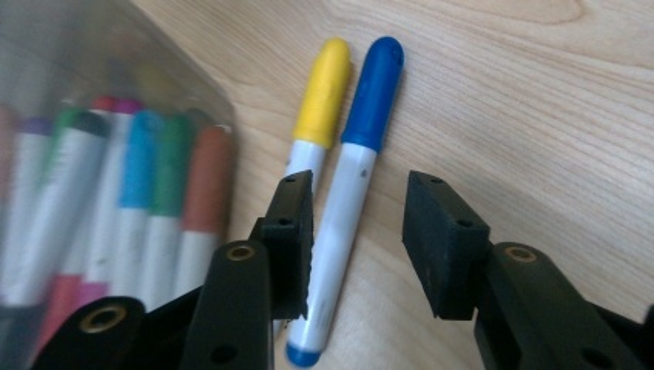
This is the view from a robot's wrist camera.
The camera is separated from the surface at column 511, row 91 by 13.2 centimeters.
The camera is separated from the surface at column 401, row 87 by 14.5 centimeters.
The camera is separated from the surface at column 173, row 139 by 15.0 centimeters.
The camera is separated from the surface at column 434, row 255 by 8.1 centimeters.
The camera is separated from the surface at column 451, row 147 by 13.6 centimeters.
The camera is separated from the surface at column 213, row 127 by 15.3 centimeters.
